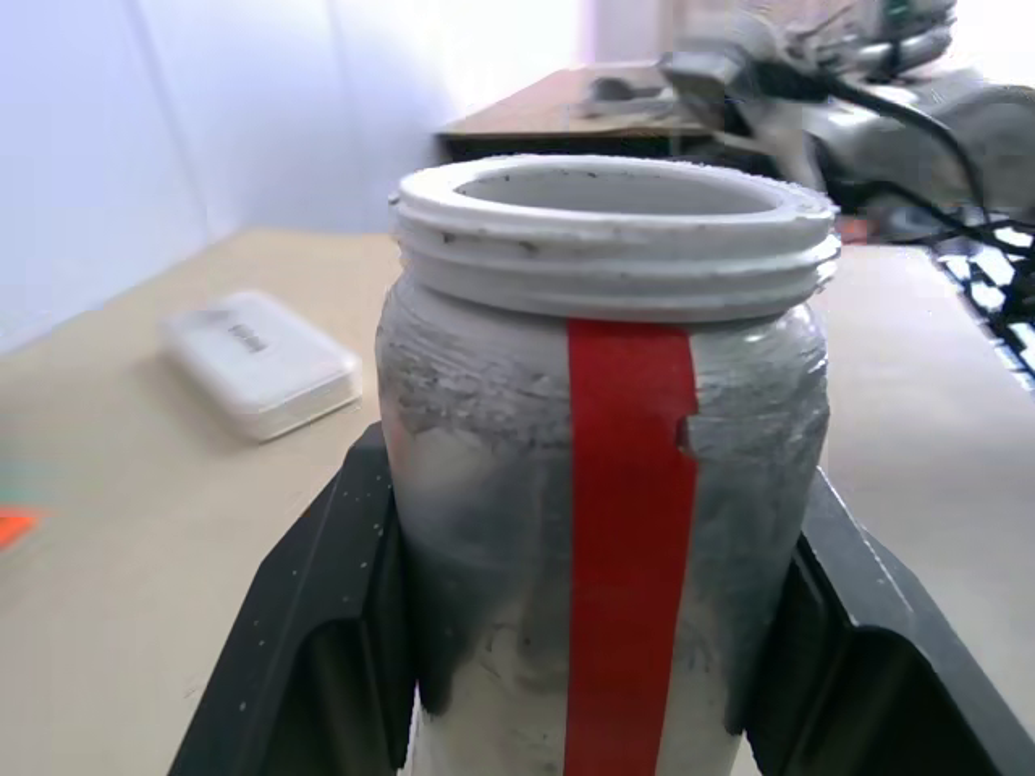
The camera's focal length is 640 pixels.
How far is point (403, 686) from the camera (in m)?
0.069
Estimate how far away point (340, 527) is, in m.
0.065
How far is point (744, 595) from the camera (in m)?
0.060
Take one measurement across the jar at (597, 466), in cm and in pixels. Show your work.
Actual size ≈ 4.1 cm
Endpoints: (392, 466), (815, 466)
Size in the image = 815 − 392 = 423 px
